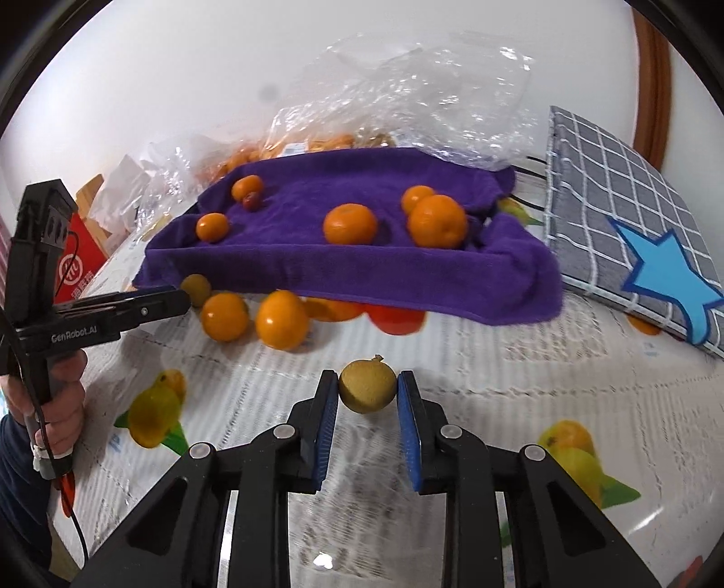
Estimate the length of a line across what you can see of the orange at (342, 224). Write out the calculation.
Actual span: about 4.1 cm
Edges: (323, 224), (377, 224)
Span in pixels = 377 - 323 = 54 px
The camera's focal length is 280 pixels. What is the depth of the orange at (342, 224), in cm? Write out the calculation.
Depth = focal length * actual span / span in pixels = 280 * 4.1 / 54 = 21.3 cm
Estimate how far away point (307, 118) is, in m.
0.38
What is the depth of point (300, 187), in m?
0.32
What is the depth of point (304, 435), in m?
0.07
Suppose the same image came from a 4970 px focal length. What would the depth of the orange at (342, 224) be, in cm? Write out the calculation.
Depth = focal length * actual span / span in pixels = 4970 * 4.1 / 54 = 377.4 cm
